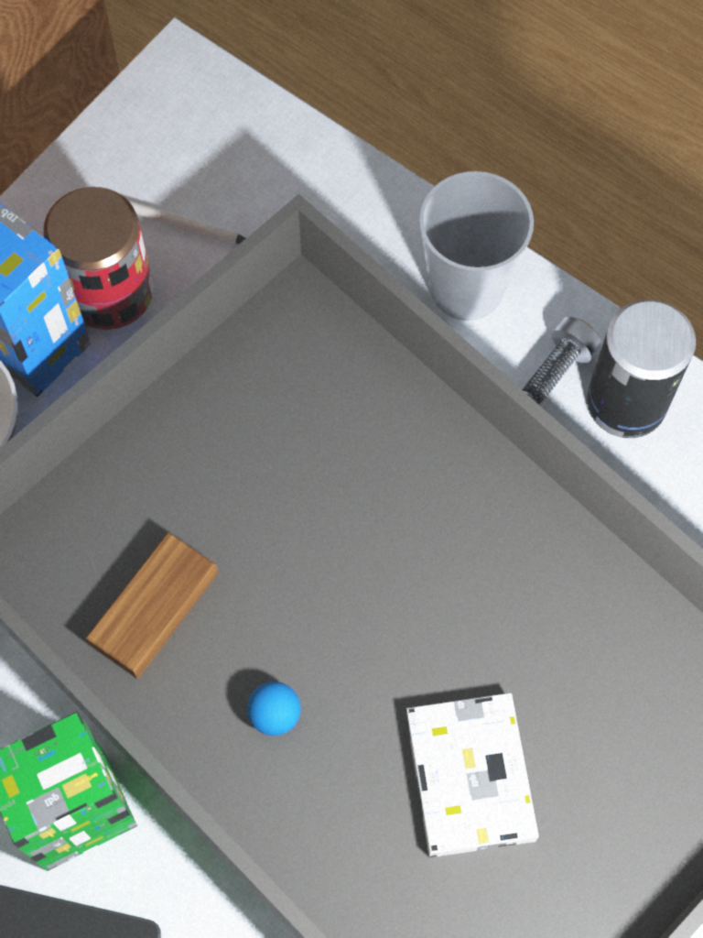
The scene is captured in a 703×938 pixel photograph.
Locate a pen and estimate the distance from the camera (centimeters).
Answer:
(188,223), 136.7 centimeters

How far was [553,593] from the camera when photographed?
49.34 inches

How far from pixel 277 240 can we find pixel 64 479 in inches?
10.13

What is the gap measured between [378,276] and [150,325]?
0.18m

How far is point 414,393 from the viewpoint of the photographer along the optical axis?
1316mm

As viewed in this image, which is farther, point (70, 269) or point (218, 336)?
point (218, 336)

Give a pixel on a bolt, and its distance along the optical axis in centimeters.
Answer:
(563, 356), 130.1 centimeters

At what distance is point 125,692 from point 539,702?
31.3 cm

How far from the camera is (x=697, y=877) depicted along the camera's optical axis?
46.20 inches

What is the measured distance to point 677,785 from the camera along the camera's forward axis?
119.8 cm

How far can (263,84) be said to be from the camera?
4.691ft

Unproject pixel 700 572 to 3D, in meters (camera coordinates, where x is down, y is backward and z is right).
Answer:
(0.076, -1.195, 0.258)

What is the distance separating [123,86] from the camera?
1429mm

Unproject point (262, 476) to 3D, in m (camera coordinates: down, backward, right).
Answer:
(0.006, -1.289, -0.071)

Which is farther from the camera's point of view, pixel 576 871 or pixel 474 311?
pixel 474 311

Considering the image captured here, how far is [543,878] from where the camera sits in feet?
3.85

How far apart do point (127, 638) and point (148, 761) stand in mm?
116

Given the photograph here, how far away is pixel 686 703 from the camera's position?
4.006 feet

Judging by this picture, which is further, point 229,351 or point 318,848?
point 229,351
